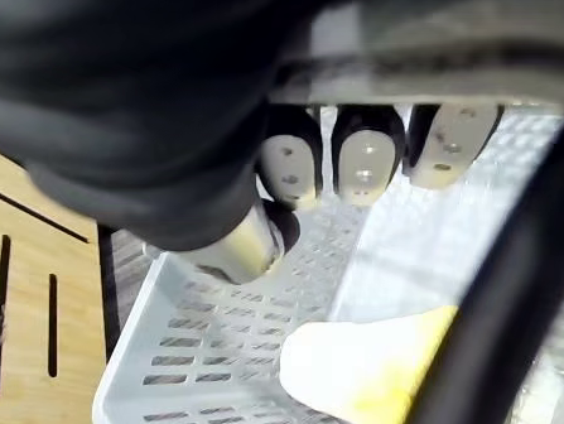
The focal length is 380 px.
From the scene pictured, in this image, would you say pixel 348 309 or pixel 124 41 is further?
pixel 348 309

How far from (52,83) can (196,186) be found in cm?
2.7

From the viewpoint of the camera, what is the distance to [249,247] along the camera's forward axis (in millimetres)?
98

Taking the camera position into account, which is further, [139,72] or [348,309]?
[348,309]

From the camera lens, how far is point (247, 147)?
71 millimetres

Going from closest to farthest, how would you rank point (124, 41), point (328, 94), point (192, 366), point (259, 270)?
point (124, 41), point (328, 94), point (259, 270), point (192, 366)

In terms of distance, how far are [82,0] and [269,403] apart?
0.31 metres

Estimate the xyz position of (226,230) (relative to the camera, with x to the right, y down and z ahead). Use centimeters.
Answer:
(-1.2, 0.4, 8.6)

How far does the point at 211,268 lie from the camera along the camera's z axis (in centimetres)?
10.1

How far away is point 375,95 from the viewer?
0.07 metres

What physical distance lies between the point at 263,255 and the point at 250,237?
0.039 ft

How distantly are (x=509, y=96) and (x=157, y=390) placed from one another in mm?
270

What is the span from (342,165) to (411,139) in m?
0.02

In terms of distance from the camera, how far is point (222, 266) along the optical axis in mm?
101

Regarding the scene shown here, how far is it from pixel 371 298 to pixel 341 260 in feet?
0.15

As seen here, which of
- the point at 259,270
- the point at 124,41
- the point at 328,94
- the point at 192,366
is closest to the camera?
the point at 124,41

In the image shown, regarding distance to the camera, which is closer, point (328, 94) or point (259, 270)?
point (328, 94)

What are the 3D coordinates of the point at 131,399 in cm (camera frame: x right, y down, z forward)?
(-9.6, 12.1, 24.7)

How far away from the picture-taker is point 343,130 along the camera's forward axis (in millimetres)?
89

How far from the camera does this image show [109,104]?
5.4 centimetres

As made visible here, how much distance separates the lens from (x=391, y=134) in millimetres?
87

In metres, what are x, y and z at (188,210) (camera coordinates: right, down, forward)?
(-0.018, 0.000, 0.074)

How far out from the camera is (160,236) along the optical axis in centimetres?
8.0
